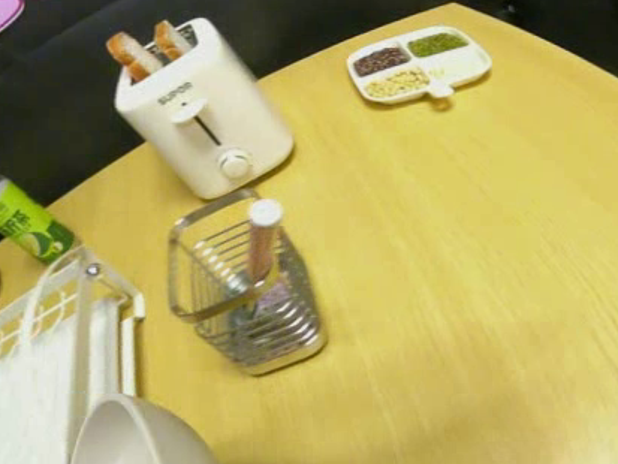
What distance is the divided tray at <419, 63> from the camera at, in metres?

0.525 metres, roughly.

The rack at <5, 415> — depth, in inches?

About 15.8 inches from the camera.

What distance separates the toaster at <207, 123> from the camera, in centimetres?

Approximately 42.9 centimetres.

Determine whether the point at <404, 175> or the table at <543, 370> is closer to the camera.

The table at <543, 370>, it seems.

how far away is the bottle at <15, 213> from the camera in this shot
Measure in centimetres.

It's roughly 49.5 centimetres from the lens.

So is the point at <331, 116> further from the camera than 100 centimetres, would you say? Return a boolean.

False

